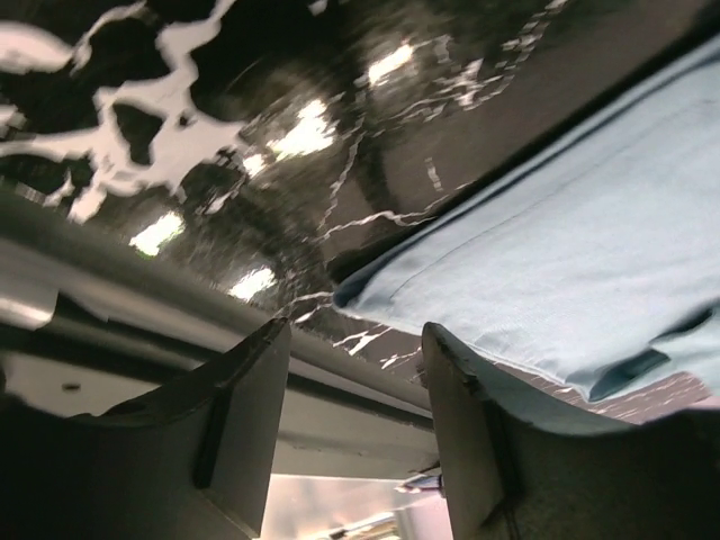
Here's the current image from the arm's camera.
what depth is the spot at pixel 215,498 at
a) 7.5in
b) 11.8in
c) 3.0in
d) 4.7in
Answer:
c) 3.0in
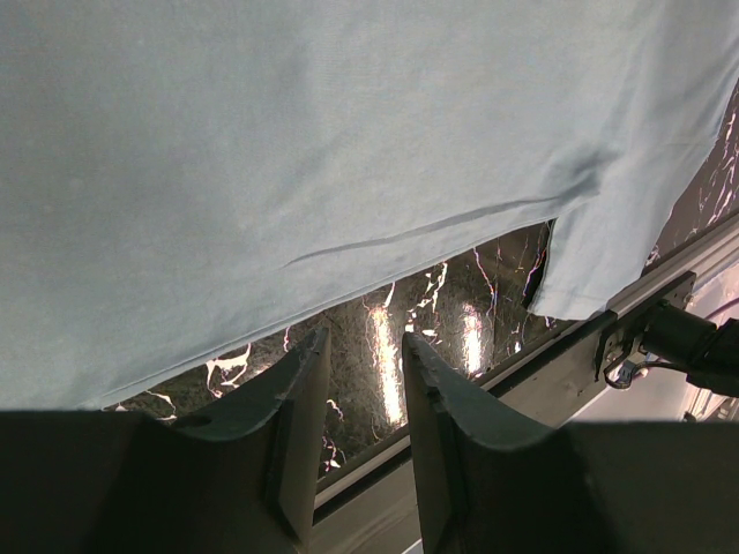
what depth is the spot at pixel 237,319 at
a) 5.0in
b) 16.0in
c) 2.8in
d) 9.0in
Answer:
d) 9.0in
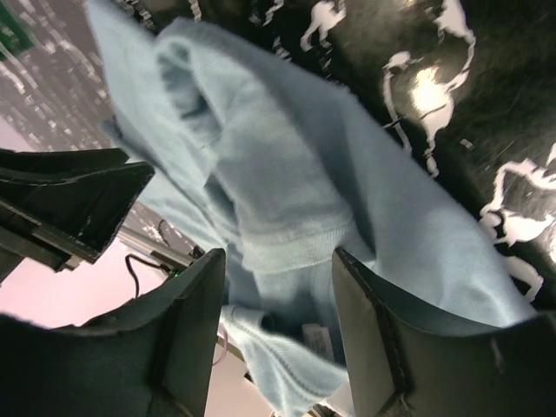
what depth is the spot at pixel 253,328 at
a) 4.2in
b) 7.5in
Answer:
b) 7.5in
